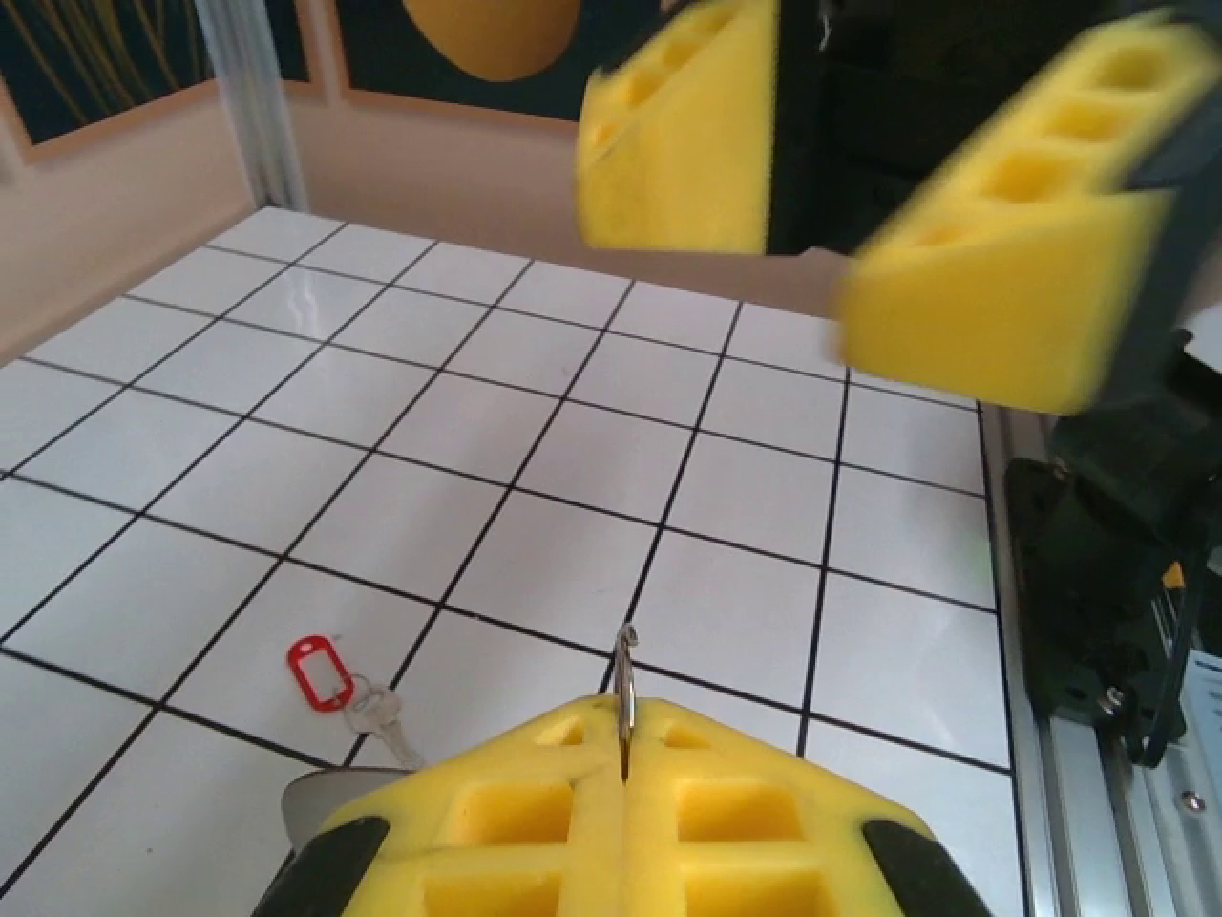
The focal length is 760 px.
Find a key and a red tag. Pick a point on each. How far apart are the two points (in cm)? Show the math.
Key: at (371, 711), depth ≈ 36.6 cm
Red tag: at (316, 667), depth ≈ 38.2 cm
Difference in the image plane ≈ 3.7 cm
Depth difference = 38.2 - 36.6 = 1.6 cm
Total distance = √(difference in the image plane² + depth difference²) = √(3.7² + 1.6²) = 4.0 cm
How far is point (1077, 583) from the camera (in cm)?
40.9
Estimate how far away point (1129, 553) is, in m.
0.38
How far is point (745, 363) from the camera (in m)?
0.60
